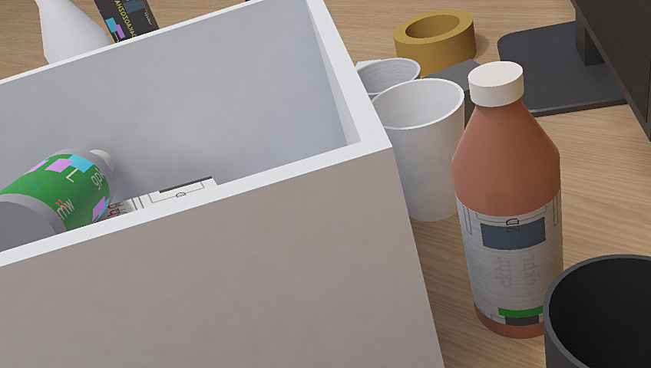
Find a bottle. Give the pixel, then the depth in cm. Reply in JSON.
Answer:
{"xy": [56, 196], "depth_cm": 39.5}

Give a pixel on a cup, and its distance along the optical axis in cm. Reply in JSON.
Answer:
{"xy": [424, 142], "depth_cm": 46.9}

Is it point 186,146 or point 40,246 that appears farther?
point 186,146

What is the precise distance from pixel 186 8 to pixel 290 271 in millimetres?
1267

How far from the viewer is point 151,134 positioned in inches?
21.47

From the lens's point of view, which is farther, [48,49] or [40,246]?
[48,49]

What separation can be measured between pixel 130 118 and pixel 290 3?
0.19 meters

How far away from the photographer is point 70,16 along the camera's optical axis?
2.124ft

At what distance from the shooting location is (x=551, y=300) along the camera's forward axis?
0.30 m

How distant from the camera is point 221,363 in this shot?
0.31 m

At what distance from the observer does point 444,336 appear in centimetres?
42.8

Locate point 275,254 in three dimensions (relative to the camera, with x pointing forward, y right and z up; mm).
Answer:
(275, -24, -34)

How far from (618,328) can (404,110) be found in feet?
0.90

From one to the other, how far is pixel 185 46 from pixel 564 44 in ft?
1.60

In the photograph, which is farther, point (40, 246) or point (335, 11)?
point (335, 11)

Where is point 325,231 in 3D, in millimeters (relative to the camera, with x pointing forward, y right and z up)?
(271, 0, -23)

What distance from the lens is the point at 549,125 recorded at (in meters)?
0.61

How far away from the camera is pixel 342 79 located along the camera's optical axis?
31.9 cm

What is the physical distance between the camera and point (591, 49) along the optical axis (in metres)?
0.65
